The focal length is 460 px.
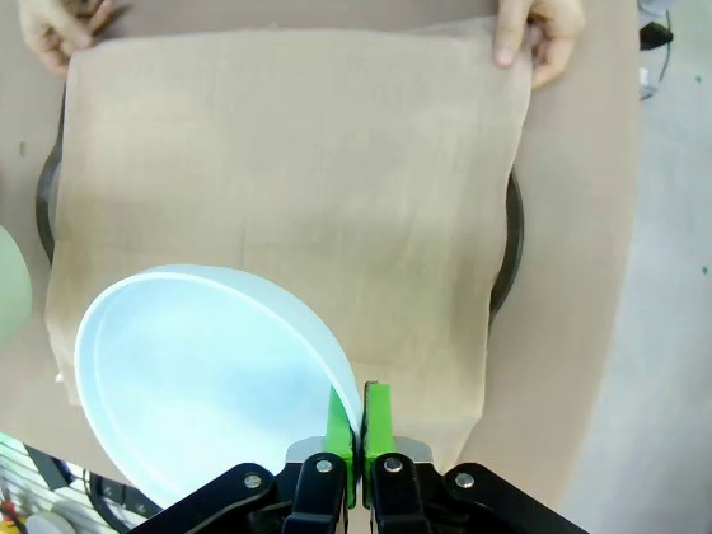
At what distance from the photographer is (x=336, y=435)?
0.118 meters

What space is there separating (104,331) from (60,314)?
0.307 metres

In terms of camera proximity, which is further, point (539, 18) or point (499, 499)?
point (539, 18)

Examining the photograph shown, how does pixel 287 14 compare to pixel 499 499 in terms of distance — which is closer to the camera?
pixel 499 499

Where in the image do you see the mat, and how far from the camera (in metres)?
(284,188), 0.356 metres

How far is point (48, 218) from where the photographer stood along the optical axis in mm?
369

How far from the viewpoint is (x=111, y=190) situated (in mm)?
375

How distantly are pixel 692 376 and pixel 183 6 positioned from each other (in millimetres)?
1626

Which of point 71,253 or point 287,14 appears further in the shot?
point 71,253

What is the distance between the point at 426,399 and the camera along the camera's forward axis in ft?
1.183

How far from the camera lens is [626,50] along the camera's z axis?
315mm

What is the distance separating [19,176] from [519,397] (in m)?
0.538

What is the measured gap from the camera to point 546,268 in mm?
349

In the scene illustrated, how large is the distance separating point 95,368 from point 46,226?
0.293 metres

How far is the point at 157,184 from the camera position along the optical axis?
369mm

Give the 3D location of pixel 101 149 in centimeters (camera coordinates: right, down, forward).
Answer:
(-23.2, -11.0, 37.0)

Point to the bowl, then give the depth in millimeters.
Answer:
(209,379), 165 millimeters

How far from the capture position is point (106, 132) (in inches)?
14.46

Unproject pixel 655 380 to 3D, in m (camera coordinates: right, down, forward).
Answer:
(0.952, 0.351, 1.222)
